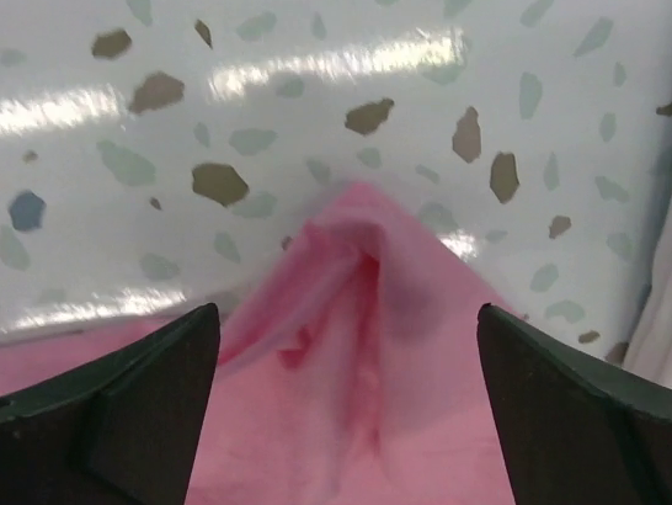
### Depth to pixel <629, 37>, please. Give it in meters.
roughly 0.183 m

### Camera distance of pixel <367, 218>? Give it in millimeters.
roughly 184 mm

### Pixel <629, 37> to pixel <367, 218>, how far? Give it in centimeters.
roughly 12.4 cm

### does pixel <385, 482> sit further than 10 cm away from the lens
yes

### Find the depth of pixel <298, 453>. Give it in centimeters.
roughly 20.8 cm

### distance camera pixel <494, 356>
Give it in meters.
roughly 0.131 m

